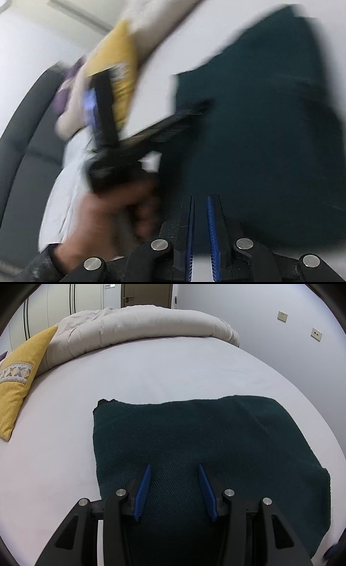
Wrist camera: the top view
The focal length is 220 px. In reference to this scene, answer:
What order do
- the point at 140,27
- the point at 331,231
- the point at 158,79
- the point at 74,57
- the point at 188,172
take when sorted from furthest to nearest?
the point at 74,57 → the point at 140,27 → the point at 158,79 → the point at 188,172 → the point at 331,231

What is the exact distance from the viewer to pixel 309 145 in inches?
5.41

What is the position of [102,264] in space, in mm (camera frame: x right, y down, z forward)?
(-26, 43, 66)

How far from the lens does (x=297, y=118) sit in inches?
5.95

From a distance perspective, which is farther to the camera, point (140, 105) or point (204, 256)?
point (140, 105)

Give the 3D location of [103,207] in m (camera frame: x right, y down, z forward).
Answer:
(-0.072, 0.066, 0.206)

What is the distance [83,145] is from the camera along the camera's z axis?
1222 millimetres

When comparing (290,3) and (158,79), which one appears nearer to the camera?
(290,3)

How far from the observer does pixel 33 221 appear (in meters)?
1.244

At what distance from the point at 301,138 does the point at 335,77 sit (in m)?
0.065

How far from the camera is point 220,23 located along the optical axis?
387mm

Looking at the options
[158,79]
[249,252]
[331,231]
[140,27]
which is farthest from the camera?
[140,27]

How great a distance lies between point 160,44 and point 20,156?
141.3cm

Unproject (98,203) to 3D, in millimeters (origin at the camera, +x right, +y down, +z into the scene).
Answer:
(-77, 62, 207)

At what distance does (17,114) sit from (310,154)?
2004mm

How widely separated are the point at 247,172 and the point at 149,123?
1.025ft

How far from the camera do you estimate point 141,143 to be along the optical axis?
0.697ft

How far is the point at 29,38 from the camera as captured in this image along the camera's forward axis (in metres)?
1.924

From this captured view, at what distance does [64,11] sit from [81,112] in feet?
5.441

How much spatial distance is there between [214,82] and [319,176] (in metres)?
0.190

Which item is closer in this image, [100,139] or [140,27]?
[100,139]

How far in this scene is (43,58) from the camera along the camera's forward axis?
1.989 meters

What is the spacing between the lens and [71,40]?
7.454 feet
